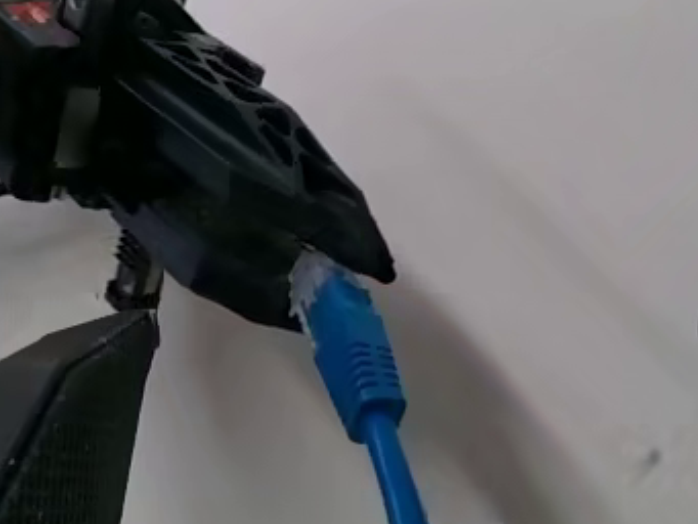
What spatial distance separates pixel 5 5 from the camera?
0.169m

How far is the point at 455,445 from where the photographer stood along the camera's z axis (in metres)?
0.203

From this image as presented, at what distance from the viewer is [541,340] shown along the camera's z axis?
0.213m

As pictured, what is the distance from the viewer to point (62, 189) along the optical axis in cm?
17.8

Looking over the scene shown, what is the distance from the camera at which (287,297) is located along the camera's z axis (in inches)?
6.05

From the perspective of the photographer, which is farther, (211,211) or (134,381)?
(211,211)

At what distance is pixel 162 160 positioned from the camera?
0.166 m

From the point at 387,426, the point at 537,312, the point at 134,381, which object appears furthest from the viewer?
the point at 537,312

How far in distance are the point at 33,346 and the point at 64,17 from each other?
0.106 metres

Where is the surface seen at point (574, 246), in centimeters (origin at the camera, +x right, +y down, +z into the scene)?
(6.3, -0.4, 22.8)

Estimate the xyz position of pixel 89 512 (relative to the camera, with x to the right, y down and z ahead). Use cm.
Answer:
(-2.5, 2.4, 7.8)

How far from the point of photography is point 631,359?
0.201 meters

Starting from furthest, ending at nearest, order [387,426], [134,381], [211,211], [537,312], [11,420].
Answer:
[537,312], [211,211], [387,426], [134,381], [11,420]

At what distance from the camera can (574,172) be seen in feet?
0.803

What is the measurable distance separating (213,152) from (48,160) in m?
0.042

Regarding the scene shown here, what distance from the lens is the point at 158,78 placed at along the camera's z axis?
0.167 meters

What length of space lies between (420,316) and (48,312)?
0.142 metres

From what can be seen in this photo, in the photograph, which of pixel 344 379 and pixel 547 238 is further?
pixel 547 238

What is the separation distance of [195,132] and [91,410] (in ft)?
0.282

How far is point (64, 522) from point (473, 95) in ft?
0.782

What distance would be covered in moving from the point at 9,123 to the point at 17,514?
0.122 meters

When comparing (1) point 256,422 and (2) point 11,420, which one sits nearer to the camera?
(2) point 11,420

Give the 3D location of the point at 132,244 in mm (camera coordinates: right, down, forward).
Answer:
(-51, -4, 192)
